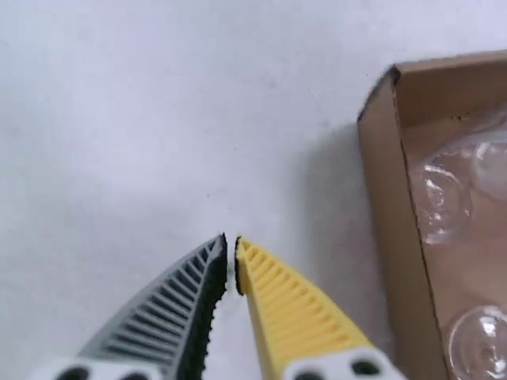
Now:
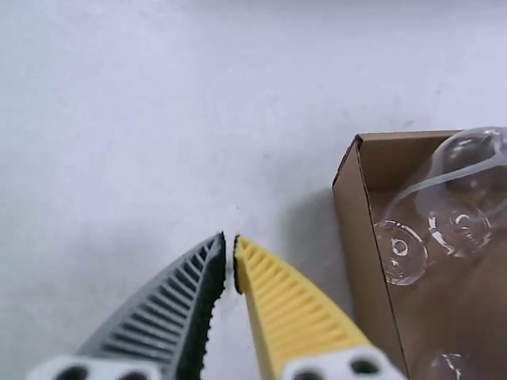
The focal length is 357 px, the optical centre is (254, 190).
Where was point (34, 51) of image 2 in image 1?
out of view
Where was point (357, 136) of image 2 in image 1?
[393, 67]
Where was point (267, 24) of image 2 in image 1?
out of view
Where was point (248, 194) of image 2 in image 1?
[253, 138]
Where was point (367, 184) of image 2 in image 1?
[403, 118]
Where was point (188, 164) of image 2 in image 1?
[178, 104]
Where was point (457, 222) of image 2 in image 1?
out of view
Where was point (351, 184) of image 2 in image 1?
[382, 130]
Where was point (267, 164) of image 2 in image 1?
[275, 96]
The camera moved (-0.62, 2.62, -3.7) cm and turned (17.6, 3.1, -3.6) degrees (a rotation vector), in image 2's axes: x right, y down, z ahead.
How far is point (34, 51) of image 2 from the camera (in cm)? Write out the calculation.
Same point in image 1: out of view, so can't triangulate
Estimated depth ≈ 25.8 cm
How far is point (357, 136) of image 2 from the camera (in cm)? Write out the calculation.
Same point in image 1: (393, 67)
Lens distortion: small
Without the rotation = (393, 67) rotated by (-17.6, -3.1, 3.6) degrees = (368, 190)
Shift in y = 190 − 136 = 54 px
Pixels from centre = 190 − 190 = 0 px
Depth = (focal length × move down − pixels from centre × move ahead) / shift = (357 × 2.62 − 0 × (-3.7)) / 54 = (935.34 − 0) / 54 = 935.34 / 54 = 17.3 cm
